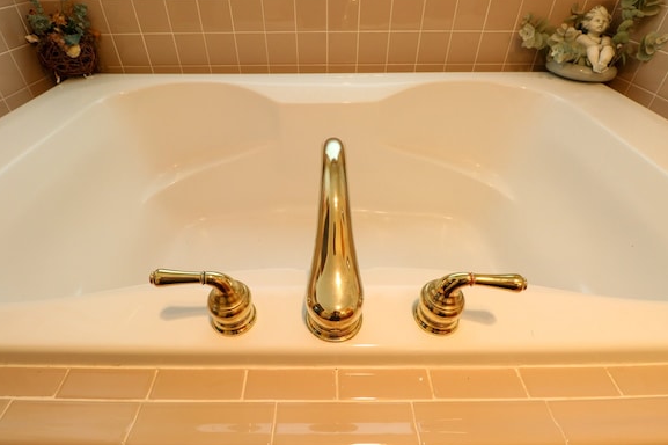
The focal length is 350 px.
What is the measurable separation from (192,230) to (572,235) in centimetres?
109

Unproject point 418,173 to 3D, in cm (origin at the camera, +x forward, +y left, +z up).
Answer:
(115, -28, 16)

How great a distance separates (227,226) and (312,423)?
34.7 inches

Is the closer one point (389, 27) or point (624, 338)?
point (624, 338)

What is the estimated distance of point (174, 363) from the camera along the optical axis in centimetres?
39

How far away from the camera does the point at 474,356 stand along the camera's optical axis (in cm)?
40

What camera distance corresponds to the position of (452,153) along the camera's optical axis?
116 centimetres

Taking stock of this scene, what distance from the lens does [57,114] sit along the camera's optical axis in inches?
34.8

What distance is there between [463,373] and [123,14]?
1.27m

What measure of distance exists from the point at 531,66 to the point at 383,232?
731mm

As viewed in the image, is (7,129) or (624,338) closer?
(624,338)

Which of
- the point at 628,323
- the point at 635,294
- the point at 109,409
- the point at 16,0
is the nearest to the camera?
the point at 109,409

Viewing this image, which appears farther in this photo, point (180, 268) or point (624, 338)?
point (180, 268)

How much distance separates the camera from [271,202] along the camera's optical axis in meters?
1.18

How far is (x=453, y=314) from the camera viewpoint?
395mm

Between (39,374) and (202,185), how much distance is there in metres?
0.82

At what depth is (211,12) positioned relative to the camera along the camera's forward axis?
102 centimetres

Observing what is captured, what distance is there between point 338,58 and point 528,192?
719 mm

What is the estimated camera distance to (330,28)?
1.06 m

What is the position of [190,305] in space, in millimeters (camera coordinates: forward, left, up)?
(433, 181, -105)

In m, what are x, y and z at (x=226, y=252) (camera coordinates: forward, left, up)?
(1.07, 0.33, -0.09)

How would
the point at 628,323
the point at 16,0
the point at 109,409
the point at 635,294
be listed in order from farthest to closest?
1. the point at 16,0
2. the point at 635,294
3. the point at 628,323
4. the point at 109,409

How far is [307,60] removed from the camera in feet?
3.68
